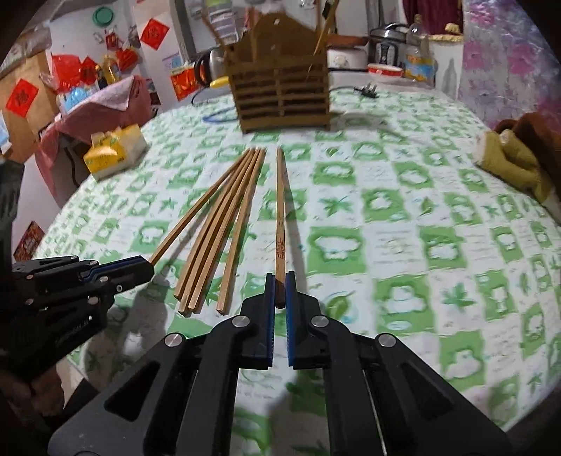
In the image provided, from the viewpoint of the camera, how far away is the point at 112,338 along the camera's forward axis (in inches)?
4.78

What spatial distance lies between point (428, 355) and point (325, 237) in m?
0.12

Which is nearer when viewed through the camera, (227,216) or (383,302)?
(383,302)

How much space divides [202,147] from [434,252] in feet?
1.10

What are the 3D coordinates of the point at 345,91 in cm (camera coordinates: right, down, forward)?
(15.4, -32.1, 43.1)

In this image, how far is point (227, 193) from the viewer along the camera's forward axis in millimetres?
220

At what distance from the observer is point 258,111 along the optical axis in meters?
0.29

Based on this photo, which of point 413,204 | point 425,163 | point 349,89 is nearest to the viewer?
point 413,204

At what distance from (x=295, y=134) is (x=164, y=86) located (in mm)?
2604

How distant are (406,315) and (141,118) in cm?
220.2

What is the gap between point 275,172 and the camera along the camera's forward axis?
23.6 cm

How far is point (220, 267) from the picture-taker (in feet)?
0.54

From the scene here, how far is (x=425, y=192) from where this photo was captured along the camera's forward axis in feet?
0.60

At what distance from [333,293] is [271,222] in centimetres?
8.3

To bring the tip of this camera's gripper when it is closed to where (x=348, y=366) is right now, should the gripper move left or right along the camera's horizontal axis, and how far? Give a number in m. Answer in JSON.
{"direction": "right", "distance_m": 0.020}

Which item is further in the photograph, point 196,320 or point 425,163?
point 425,163

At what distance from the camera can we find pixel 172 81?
1552mm

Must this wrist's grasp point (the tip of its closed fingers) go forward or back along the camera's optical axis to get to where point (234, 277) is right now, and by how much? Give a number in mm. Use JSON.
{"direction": "forward", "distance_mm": 26}

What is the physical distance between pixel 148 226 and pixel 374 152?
0.918 feet

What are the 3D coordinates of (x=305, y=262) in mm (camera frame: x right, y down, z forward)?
(18, 27, 156)

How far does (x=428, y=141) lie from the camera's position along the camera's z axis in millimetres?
248

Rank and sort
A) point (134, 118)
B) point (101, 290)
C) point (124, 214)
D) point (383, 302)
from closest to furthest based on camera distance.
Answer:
point (101, 290)
point (383, 302)
point (124, 214)
point (134, 118)

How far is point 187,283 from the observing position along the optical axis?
0.500 feet

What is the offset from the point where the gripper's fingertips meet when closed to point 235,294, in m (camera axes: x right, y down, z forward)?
(-0.034, 0.013, 0.016)

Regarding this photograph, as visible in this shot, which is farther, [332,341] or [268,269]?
[268,269]

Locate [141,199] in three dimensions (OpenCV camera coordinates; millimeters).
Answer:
(-188, -33, 246)

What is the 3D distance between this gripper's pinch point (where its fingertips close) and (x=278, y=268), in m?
0.01
